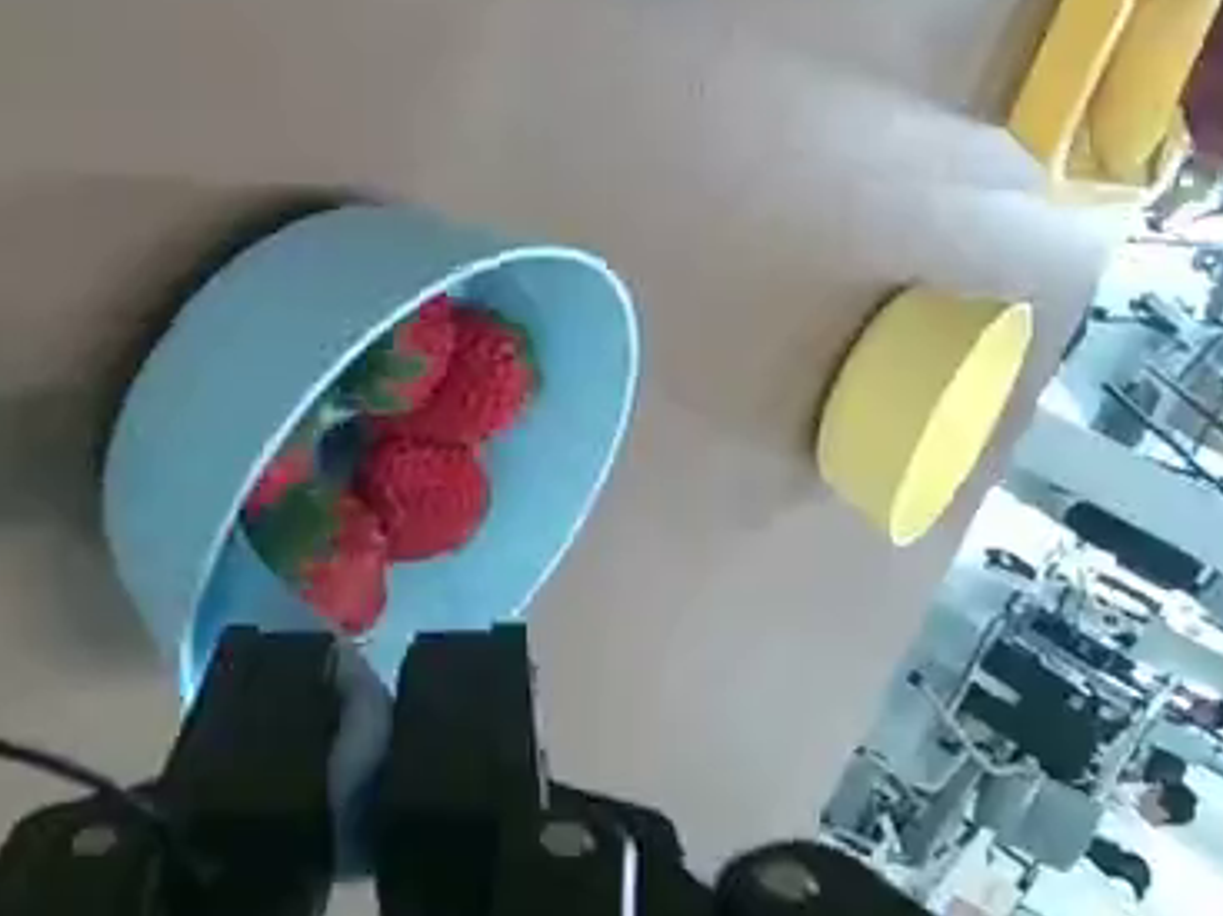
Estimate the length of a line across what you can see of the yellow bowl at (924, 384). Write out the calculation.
True span ≈ 10.1 cm
Opposite edges: (861, 511), (968, 296)
Span in the image = √((968 - 861)² + (511 - 296)²) = 240 px
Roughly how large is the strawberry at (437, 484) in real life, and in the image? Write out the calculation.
True span ≈ 2.5 cm
Opposite edges: (377, 514), (479, 464)
Span in the image = √((479 - 377)² + (514 - 464)²) = 114 px
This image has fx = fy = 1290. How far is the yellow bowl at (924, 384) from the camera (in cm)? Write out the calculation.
Distance from the camera = focal length × true span / span in the image = 1290 × 10.1 / 240 = 54.3 cm
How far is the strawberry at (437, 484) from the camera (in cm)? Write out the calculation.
Distance from the camera = focal length × true span / span in the image = 1290 × 2.5 / 114 = 28.3 cm
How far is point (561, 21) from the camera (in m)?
0.293
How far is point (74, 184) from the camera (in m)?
0.213
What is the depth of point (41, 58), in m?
0.198
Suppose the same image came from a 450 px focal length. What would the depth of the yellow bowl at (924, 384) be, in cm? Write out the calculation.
Distance from the camera = focal length × true span / span in the image = 450 × 10.1 / 240 = 18.9 cm
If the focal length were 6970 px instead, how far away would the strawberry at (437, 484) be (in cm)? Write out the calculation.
Distance from the camera = focal length × true span / span in the image = 6970 × 2.5 / 114 = 152.9 cm
